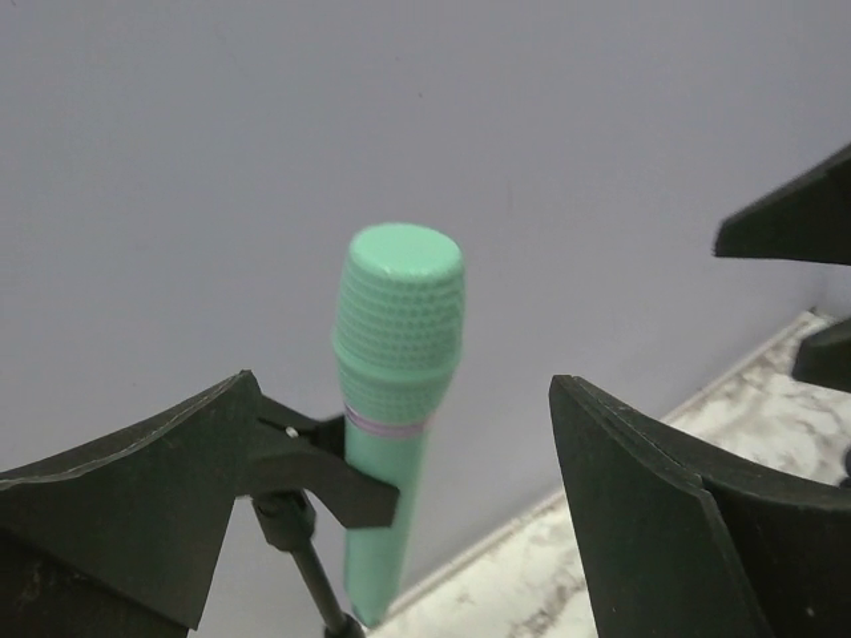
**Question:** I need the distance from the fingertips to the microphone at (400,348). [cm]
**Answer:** About 1.6 cm.

